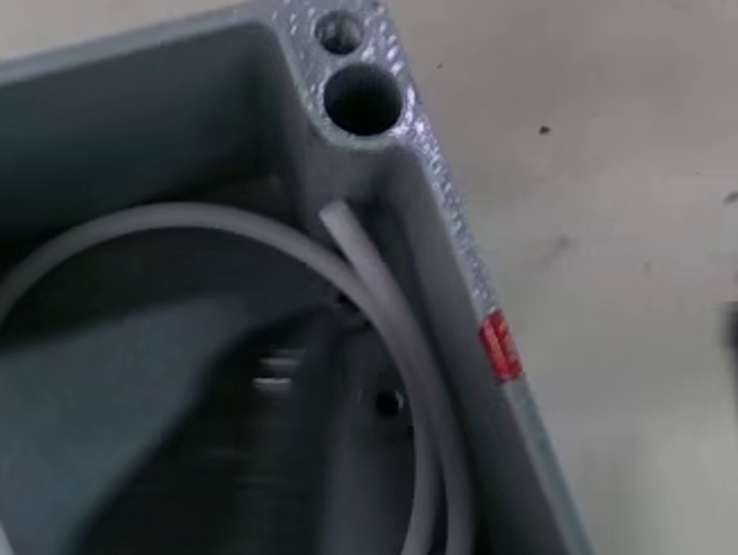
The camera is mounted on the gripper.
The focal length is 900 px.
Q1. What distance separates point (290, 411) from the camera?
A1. 0.074m

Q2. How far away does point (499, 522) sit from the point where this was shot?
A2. 0.099m

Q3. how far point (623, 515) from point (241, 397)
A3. 0.058m

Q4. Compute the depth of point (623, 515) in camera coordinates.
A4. 0.108m

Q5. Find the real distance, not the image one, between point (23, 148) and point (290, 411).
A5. 0.041m

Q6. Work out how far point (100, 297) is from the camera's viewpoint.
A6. 0.117m

